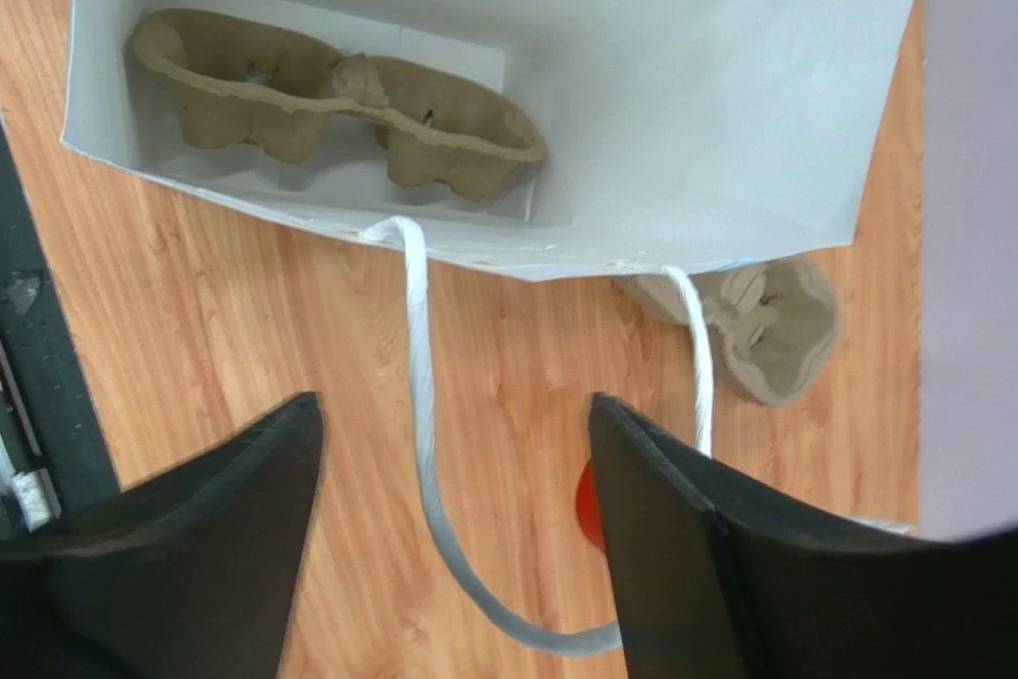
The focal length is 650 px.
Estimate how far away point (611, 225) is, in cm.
30.8
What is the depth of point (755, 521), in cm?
7.2
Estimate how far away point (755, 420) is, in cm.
56.5
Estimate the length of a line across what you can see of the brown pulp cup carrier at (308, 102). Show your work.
Actual size ≈ 20.3 cm
Edges: (145, 66), (546, 155)
Size in the image = √((546 - 145)² + (155 - 66)²) = 411 px
